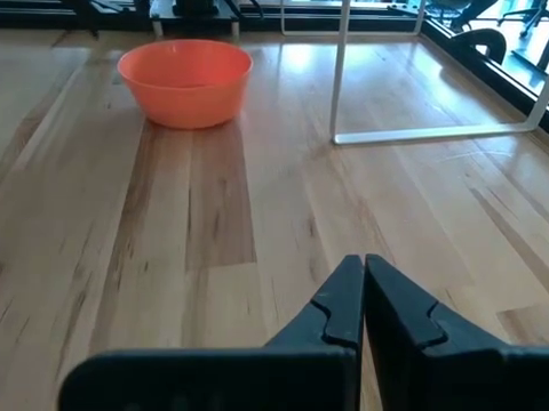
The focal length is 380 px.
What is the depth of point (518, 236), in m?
0.274
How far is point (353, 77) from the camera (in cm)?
46.6
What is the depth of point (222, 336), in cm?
19.9
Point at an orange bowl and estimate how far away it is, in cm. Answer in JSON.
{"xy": [184, 75], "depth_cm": 39.6}
